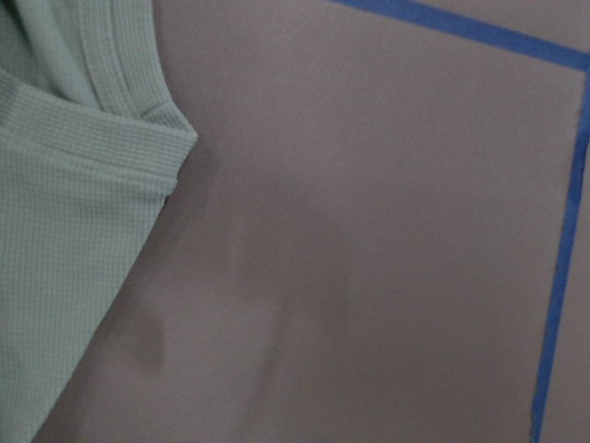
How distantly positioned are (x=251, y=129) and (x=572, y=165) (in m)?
0.179

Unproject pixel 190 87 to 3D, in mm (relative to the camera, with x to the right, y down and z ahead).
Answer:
(-43, -54, 174)

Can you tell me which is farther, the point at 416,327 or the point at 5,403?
the point at 416,327

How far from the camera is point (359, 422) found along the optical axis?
209 millimetres

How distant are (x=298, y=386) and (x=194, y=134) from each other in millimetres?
122

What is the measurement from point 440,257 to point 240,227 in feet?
0.338

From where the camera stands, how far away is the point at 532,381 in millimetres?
239

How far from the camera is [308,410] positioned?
20.1 centimetres

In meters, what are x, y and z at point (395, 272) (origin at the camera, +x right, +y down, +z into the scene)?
(0.048, 0.026, 0.209)

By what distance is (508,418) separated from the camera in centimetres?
23.6

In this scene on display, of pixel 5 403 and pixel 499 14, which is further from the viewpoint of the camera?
pixel 499 14

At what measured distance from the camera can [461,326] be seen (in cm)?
22.2

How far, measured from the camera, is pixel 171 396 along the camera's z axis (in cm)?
18.3

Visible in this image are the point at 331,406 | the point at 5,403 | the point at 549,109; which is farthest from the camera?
the point at 549,109

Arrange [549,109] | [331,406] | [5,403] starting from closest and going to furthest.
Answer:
[5,403] → [331,406] → [549,109]

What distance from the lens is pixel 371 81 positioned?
0.644 feet

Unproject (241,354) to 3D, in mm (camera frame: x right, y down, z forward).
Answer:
(-25, 60, 190)

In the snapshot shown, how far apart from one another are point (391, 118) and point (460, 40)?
5.5 cm

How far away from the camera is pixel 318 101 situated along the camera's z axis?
19.0 centimetres

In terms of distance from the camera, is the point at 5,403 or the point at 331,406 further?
the point at 331,406

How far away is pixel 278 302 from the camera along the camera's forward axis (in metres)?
0.193

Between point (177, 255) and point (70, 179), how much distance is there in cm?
5.0
